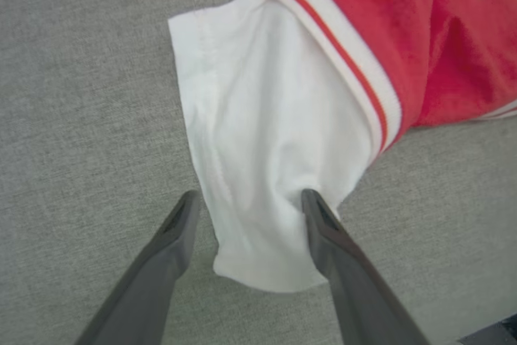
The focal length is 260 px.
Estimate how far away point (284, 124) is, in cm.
10.1
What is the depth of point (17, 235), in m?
0.118
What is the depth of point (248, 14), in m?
0.113
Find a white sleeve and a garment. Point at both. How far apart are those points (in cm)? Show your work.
White sleeve: at (282, 137), depth ≈ 10.1 cm
Garment: at (313, 75), depth ≈ 10.0 cm
Offset in the image plane ≈ 2.7 cm
Depth offset = 10.1 − 10.0 = 0.1 cm
Total distance = √(offset in the image plane² + depth offset²) = √(2.7² + 0.1²) = 2.7 cm
